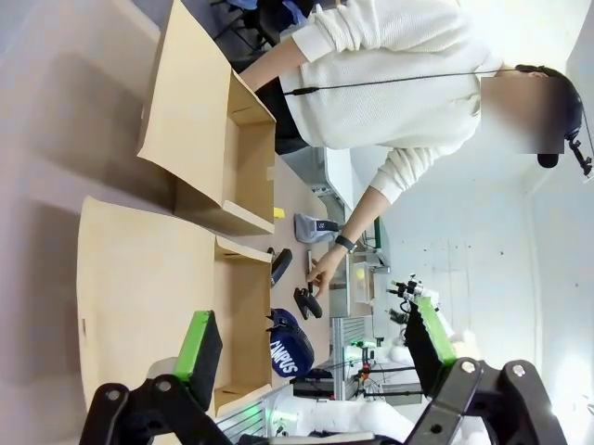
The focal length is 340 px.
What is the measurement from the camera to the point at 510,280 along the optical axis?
309.4 cm

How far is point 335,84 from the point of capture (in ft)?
2.555

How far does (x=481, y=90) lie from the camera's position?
69.0 cm

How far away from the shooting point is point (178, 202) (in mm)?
479

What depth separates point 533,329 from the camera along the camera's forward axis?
281.9 centimetres

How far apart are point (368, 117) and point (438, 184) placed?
3297mm

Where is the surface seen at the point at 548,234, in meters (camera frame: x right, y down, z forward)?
(2.596, 0.069, 2.788)

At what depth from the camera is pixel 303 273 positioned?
997 millimetres

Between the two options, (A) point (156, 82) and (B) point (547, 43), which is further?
(B) point (547, 43)

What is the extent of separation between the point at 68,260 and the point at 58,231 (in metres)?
0.033

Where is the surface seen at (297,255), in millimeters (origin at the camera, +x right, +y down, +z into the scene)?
(1, 81, 966)

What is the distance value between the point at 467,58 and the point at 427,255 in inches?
123.74

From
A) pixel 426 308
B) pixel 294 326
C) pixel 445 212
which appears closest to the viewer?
pixel 426 308

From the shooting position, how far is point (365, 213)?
3.305 feet

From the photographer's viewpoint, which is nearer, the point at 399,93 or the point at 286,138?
the point at 399,93

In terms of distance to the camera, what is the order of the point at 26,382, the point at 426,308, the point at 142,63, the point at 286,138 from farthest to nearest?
the point at 286,138 > the point at 142,63 > the point at 26,382 > the point at 426,308

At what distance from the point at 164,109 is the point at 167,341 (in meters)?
0.237

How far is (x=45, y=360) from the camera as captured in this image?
9.95 inches

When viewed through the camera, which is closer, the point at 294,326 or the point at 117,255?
the point at 117,255

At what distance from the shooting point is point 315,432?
93.8 centimetres

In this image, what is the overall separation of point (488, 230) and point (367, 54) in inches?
130.89

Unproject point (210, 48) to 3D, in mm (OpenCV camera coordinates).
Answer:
(-122, -252, 418)

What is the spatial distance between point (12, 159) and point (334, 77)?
71.4cm
